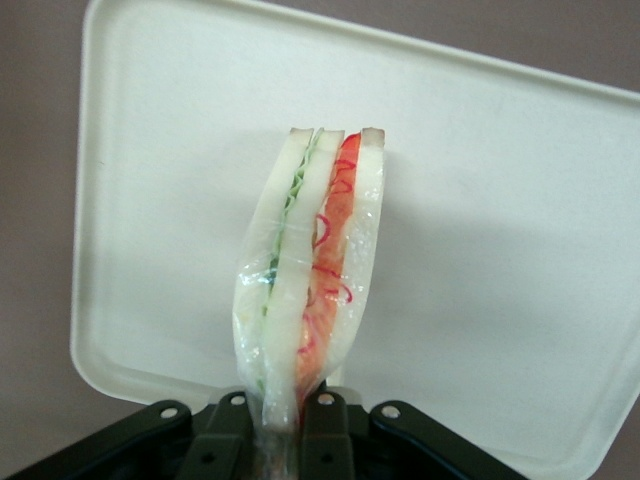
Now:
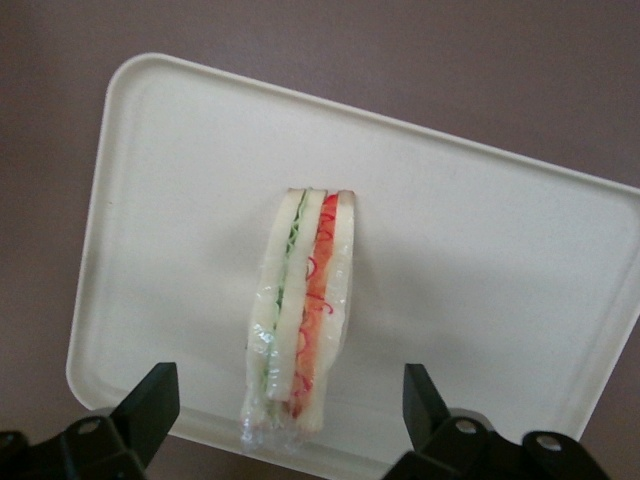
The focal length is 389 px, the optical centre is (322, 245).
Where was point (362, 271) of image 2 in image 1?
[393, 227]
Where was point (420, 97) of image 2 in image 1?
[459, 15]
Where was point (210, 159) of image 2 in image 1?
[213, 105]
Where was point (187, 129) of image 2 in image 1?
[183, 70]
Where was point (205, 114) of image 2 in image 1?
[203, 50]
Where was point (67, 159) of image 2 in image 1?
[47, 114]
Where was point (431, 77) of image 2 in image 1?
out of view
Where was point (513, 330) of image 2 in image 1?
[564, 285]
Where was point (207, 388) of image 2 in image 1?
[226, 364]
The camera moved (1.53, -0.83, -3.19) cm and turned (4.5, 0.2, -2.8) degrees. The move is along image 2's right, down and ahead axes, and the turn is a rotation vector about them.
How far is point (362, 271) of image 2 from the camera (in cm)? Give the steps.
Same point in image 1: (393, 227)
Lens distortion: small
Without the rotation = (393, 227) rotated by (-4.5, -0.2, 2.8) degrees = (392, 261)
Shift in x = 392 - 362 = 30 px
Pixels from centre = 392 - 322 = 70 px
Depth = (focal length × move right - pixels from centre × move ahead) / shift = (389 × 1.53 - 70 × (-3.19)) / 30 = (595.17 - (-223.3)) / 30 = 818.47 / 30 = 27.3 cm
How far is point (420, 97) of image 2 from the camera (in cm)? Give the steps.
Same point in image 1: (459, 15)
Lens distortion: small
Without the rotation = (459, 15) rotated by (-4.5, -0.2, 2.8) degrees = (462, 61)
Shift in x = 462 - 420 = 42 px
Pixels from centre = 462 - 322 = 140 px
Depth = (focal length × move right - pixels from centre × move ahead) / shift = (389 × 1.53 - 140 × (-3.19)) / 42 = (595.17 - (-446.6)) / 42 = 1041.77 / 42 = 24.8 cm
